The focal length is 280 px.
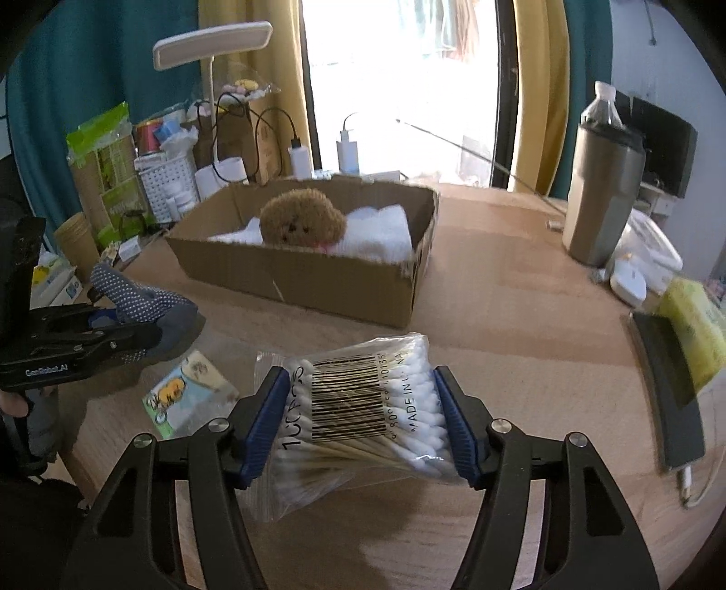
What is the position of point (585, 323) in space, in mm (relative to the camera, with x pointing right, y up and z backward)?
(207, -24, -192)

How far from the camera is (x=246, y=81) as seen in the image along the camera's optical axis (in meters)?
0.41

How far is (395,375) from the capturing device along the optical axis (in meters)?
0.10

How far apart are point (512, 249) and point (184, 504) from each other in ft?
1.25

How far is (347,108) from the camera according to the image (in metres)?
1.68

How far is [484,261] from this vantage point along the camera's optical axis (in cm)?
26.9

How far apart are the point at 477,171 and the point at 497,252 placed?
6.084 feet

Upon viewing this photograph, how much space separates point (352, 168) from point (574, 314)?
38.5 cm

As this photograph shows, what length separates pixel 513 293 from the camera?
23.1 cm

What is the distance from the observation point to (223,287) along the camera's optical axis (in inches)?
10.72

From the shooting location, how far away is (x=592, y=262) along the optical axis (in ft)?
0.79

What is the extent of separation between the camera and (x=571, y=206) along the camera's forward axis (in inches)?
9.68

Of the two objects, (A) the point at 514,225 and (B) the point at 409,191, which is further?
(A) the point at 514,225

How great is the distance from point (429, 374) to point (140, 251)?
0.48m

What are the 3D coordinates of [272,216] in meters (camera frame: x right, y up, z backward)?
(-0.070, 0.065, -0.213)

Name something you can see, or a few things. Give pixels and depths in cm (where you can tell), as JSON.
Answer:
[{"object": "clear water bottle", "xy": [601, 107]}, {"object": "wooden table", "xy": [522, 282], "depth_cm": 24.1}, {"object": "plush toy", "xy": [302, 223], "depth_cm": 21.4}, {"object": "cotton-swab bag", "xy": [363, 400], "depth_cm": 9.9}, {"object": "steel tumbler", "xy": [604, 195]}]

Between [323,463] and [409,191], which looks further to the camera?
[409,191]

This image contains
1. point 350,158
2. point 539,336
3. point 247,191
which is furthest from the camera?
point 350,158
